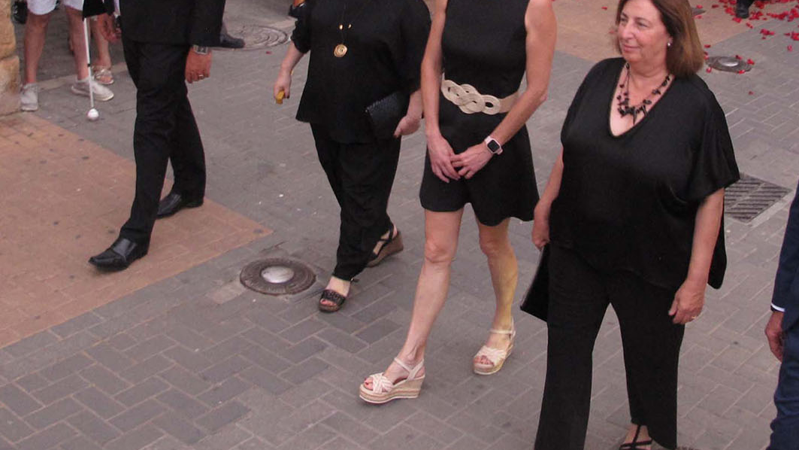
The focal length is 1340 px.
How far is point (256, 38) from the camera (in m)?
9.125
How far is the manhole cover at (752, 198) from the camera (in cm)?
707.4
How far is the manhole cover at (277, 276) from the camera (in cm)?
576.6
